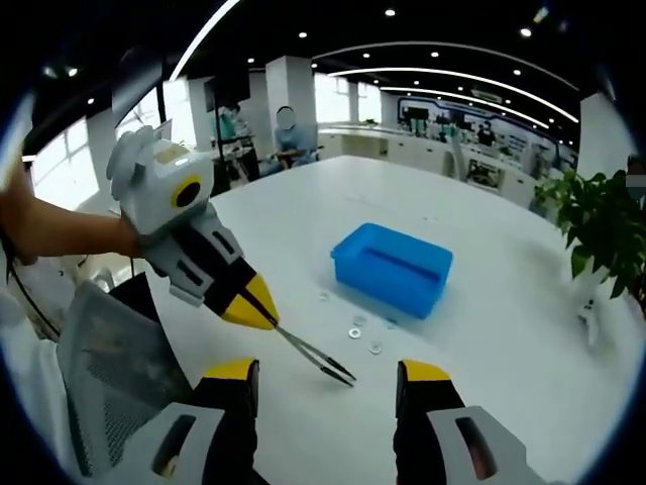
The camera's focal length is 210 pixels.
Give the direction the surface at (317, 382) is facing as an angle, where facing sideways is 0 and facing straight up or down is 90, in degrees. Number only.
90
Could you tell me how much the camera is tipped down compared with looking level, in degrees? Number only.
34
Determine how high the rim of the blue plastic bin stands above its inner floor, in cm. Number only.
4.9
